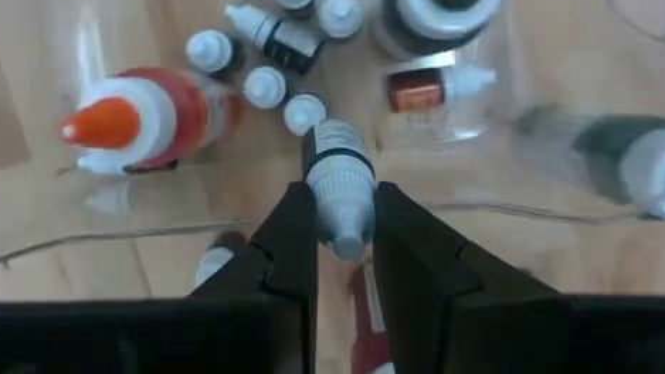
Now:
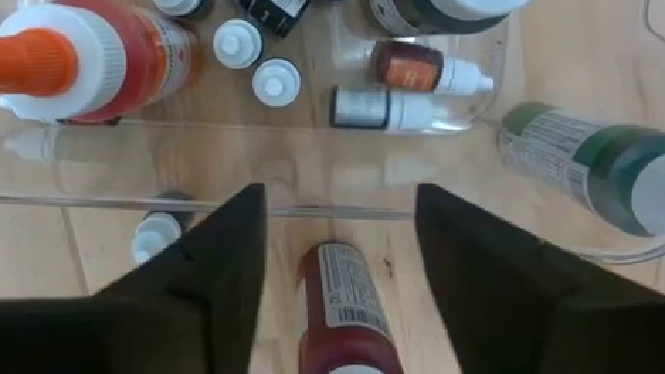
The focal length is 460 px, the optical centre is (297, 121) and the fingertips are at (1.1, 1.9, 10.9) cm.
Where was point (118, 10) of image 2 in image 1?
[165, 75]
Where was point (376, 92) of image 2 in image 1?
[394, 110]
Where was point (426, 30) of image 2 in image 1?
[422, 52]
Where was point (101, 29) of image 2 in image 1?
[154, 91]
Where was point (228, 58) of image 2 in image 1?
[260, 100]
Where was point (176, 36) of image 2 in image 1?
[214, 88]
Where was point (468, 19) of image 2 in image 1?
[449, 37]
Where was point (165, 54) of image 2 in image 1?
[206, 105]
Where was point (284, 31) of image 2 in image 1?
[305, 70]
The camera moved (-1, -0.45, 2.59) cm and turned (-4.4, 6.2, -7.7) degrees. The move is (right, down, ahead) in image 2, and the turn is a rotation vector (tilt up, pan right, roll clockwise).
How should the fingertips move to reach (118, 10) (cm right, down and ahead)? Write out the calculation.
Match in image 1: (165, 75)
Lens distortion: small
Without the rotation = (165, 75) rotated by (4.4, -6.2, 7.7) degrees = (118, 15)
Shift in y = 15 - 10 = 5 px, too small to triangulate
Depth ≈ 12.5 cm
Right of the camera = (x - centre x) * depth / focal length = (118 - 297) * 12.5 / 460 = -4.9 cm
Down from the camera = (y - centre y) * depth / focal length = (10 - 121) * 12.5 / 460 = -3.0 cm
From the fingertips = (right, down, depth) - fingertips = (-4.9, -3.0, 12.5) - (1.1, 1.9, 10.9) = (-6.0, -4.9, 1.6) cm
Would the fingertips close on that exact spot? no
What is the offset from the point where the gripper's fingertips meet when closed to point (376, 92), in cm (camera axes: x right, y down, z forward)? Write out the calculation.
Match in image 1: (394, 110)
Lens distortion: small
Without the rotation = (394, 110) rotated by (4.4, -6.2, 7.7) degrees = (346, 85)
Shift in x = 346 - 376 = -30 px
Pixels from centre = 346 - 297 = 49 px
Depth = (focal length * move right - pixels from centre * move ahead) / shift = (460 * (-1) - 49 * 2.59) / (-30) = (-460 - 126.91) / (-30) = -586.91 / (-30) = 19.6 cm
Right of the camera = (x - centre x) * depth / focal length = (376 - 297) * 19.6 / 460 = 3.4 cm
Down from the camera = (y - centre y) * depth / focal length = (92 - 121) * 19.6 / 460 = -1.2 cm
From the fingertips = (right, down, depth) - fingertips = (3.4, -1.2, 19.6) - (1.1, 1.9, 10.9) = (2.3, -3.1, 8.7) cm
Would the fingertips close on that exact spot? no
